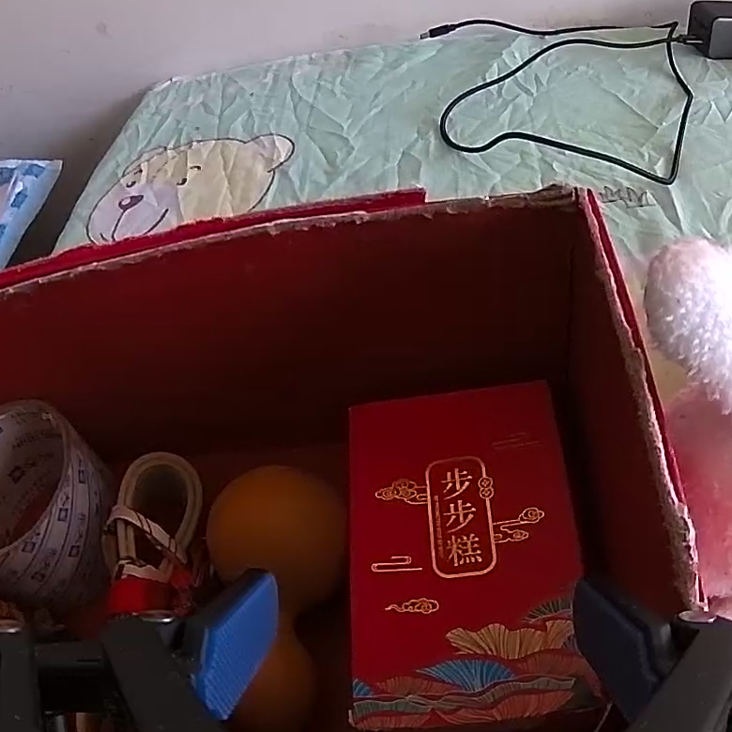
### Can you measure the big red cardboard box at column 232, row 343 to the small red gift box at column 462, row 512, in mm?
108 mm

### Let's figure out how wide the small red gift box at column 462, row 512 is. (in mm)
80 mm

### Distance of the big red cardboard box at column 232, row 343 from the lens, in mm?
261 mm

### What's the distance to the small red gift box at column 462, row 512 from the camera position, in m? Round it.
0.25 m

